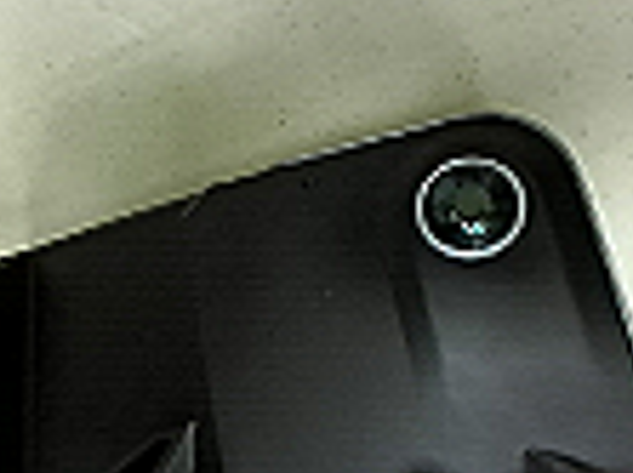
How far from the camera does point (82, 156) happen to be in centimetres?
69.6

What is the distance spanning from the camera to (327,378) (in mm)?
291

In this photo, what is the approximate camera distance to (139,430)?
14.34 inches

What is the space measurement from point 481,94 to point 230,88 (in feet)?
0.97

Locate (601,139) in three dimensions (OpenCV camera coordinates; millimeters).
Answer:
(273, -94, 515)

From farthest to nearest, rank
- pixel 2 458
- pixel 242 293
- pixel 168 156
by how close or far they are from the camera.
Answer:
1. pixel 168 156
2. pixel 2 458
3. pixel 242 293

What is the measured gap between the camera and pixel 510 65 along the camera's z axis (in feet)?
1.82

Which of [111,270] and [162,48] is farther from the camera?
[162,48]

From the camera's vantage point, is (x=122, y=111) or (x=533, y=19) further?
(x=122, y=111)

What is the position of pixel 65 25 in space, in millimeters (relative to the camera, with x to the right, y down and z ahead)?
(-358, -302, 706)

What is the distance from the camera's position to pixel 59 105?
2.324 feet

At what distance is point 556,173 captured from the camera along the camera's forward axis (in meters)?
0.27

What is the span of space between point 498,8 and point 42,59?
61.1 centimetres

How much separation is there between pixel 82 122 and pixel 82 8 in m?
0.16

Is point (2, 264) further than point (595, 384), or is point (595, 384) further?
point (2, 264)

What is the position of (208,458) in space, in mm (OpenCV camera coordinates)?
(-72, 147, 334)

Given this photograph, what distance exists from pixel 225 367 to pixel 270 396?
0.109 ft

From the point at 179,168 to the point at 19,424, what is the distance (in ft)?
1.19

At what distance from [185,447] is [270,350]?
0.18 m

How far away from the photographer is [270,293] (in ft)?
1.00

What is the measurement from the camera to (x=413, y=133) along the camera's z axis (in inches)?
11.36

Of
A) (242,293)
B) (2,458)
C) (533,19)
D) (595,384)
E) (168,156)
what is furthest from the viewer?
(168,156)

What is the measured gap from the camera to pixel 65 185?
0.70 metres
